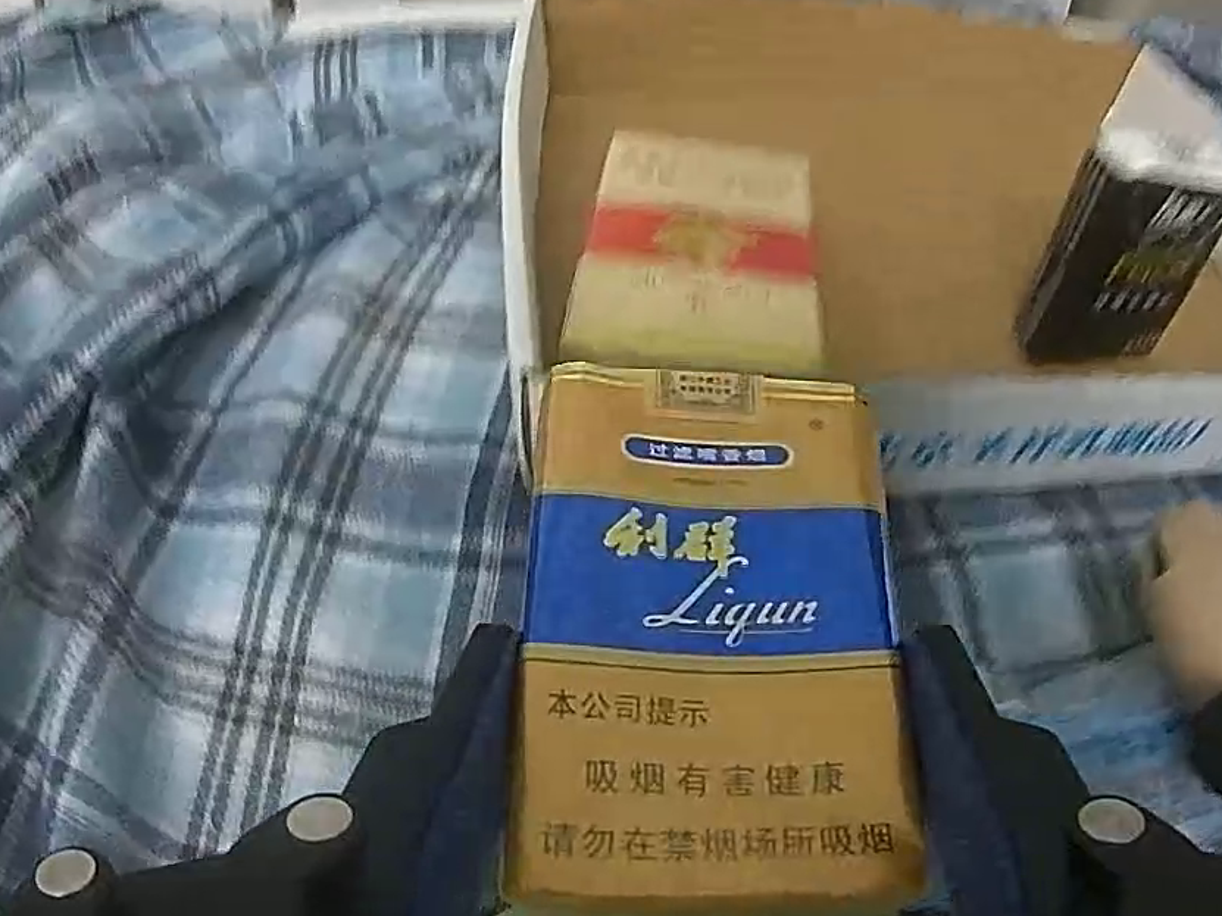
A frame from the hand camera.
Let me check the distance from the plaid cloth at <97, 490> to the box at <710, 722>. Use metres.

0.141 meters

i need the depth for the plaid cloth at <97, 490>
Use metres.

0.159 meters

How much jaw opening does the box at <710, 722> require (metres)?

0.050 meters

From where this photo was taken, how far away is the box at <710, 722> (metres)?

0.111 meters

